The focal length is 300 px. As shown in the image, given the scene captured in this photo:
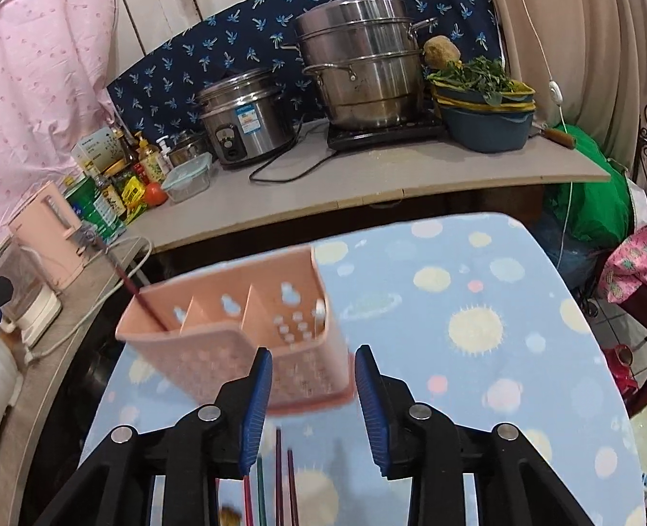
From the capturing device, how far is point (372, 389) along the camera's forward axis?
0.09 meters

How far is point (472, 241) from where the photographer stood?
387 millimetres

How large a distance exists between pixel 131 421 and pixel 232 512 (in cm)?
20.7

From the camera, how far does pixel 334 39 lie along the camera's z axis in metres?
0.50

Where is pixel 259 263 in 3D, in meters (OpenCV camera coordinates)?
(-0.050, 0.000, 0.228)

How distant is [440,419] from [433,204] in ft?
1.86

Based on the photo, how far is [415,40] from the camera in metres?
0.51

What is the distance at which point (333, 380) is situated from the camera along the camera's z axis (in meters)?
0.24

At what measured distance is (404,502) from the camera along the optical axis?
174 millimetres

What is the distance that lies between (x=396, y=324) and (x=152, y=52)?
118.0 cm

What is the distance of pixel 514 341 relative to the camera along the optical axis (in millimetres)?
254

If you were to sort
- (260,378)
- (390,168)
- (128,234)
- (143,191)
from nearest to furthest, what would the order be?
(260,378), (390,168), (128,234), (143,191)

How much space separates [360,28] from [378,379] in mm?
646

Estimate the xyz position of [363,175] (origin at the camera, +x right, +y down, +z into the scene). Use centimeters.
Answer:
(7.8, -16.9, 55.8)

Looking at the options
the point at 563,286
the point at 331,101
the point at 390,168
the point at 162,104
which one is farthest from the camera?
the point at 162,104

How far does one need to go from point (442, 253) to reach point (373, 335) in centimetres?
15.8

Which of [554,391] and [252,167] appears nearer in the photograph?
[554,391]

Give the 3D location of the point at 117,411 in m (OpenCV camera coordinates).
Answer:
(-0.298, 0.210, 0.315)

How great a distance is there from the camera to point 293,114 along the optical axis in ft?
3.23

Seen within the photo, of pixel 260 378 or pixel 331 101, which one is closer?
pixel 260 378

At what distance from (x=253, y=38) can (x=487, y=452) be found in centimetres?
108.8

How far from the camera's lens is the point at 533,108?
441mm

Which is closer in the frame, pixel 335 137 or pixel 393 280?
pixel 393 280
